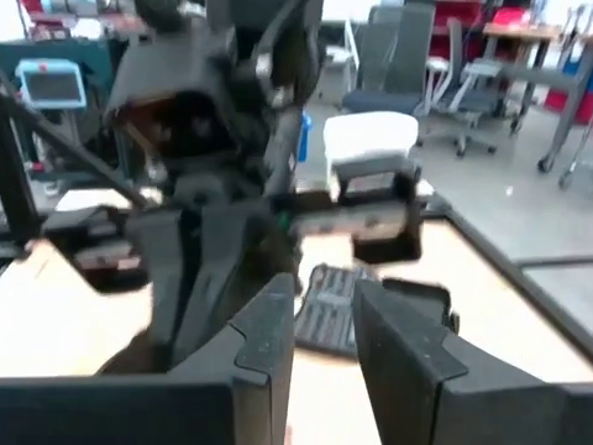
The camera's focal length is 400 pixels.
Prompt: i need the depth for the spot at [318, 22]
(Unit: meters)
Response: About 0.214m.

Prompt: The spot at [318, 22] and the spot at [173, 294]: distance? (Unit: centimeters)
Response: About 15.9cm.

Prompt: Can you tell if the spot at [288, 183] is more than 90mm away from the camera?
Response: Yes.

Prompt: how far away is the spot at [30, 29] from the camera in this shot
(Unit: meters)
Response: About 2.085m.

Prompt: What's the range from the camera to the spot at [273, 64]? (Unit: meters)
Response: About 0.199m.

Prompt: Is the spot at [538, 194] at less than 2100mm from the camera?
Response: No.

